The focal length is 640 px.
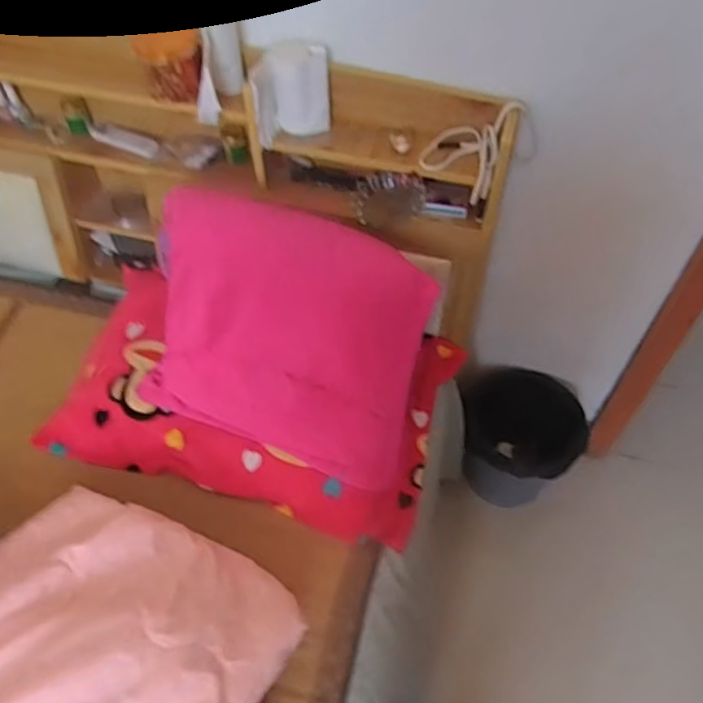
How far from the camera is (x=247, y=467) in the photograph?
112.8cm

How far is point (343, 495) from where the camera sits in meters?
1.086

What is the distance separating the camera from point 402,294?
1034 millimetres

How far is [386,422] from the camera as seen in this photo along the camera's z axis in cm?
106.0

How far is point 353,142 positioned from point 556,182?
0.555 metres

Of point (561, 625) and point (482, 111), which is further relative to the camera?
point (561, 625)

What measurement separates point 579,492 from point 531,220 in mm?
657

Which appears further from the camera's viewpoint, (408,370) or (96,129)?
(96,129)

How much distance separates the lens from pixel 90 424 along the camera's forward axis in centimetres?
120.8

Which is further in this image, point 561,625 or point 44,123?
point 561,625

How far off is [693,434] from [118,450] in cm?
132.2

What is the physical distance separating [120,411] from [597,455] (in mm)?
1113

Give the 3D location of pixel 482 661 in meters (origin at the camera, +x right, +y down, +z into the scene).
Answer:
(0.313, 0.743, 1.538)

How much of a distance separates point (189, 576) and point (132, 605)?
0.291 feet

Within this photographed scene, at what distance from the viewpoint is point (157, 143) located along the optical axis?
1.270 meters

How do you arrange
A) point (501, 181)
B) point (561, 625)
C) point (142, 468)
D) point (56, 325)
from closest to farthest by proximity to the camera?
1. point (501, 181)
2. point (142, 468)
3. point (56, 325)
4. point (561, 625)

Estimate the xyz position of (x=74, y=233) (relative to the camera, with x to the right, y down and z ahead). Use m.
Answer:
(-0.582, -0.249, 1.346)

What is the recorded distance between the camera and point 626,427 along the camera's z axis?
5.069 ft

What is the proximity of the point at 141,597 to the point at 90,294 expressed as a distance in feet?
2.410

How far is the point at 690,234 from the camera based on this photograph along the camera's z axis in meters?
1.284

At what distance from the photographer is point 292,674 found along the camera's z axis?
3.139ft

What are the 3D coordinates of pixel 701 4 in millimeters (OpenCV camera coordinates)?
(542, -537, 991)

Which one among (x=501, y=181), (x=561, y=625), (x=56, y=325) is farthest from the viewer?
(x=561, y=625)
